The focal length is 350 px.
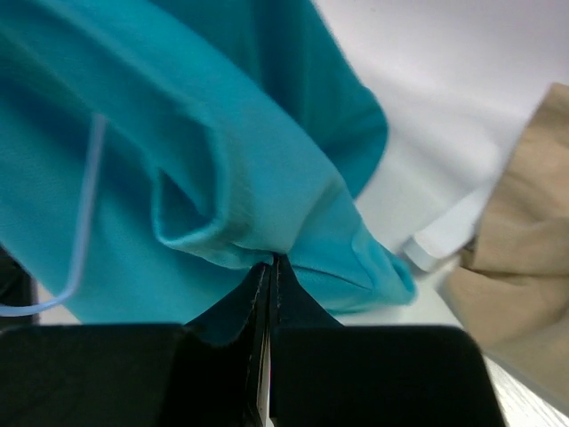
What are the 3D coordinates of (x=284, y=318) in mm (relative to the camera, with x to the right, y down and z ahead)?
(0, 24, 81)

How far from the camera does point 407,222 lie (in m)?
0.305

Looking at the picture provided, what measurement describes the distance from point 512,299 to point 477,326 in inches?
1.18

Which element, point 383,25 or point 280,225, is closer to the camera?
point 280,225

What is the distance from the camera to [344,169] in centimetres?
31.7

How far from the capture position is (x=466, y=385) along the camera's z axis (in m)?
0.030

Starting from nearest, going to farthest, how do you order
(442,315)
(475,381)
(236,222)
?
1. (475,381)
2. (236,222)
3. (442,315)

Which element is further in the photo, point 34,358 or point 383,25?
point 383,25

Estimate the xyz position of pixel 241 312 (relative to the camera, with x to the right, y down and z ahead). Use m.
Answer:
(-0.011, 0.024, 0.086)

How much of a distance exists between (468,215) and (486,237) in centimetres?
2.7

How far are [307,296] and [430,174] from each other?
267mm

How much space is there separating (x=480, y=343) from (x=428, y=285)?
0.174ft

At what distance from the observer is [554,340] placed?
19.9 centimetres

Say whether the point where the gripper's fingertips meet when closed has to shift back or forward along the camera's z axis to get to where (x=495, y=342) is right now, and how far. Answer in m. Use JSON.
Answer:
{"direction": "forward", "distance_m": 0.083}

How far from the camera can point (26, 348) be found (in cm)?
3.3

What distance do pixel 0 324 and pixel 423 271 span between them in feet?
1.432

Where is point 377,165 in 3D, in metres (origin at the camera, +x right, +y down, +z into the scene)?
(0.084, -0.047, 0.326)

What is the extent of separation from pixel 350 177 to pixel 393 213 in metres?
0.050

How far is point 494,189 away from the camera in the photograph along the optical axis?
27.6 centimetres

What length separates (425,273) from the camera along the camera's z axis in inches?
10.93

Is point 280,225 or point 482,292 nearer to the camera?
point 280,225

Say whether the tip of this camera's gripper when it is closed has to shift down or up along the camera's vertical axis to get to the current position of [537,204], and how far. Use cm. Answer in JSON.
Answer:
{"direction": "up", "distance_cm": 2.8}

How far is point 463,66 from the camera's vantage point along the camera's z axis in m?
0.390

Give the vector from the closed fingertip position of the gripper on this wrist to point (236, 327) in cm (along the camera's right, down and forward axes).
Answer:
(-0.5, 0.5, -7.4)

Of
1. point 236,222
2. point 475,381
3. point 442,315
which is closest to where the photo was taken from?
point 475,381

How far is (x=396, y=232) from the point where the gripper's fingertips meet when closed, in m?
0.183

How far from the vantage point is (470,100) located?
360mm
